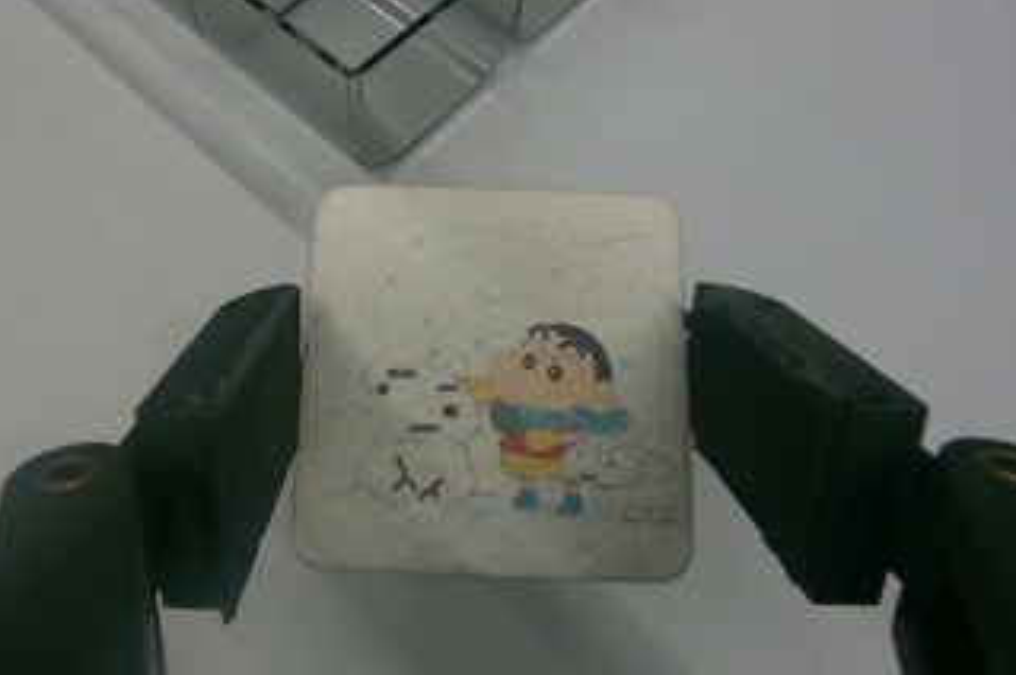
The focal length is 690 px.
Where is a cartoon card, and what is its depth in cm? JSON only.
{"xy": [495, 453], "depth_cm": 9.2}
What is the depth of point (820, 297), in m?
0.178
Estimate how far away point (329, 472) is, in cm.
9.3
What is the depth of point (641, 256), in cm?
9.8
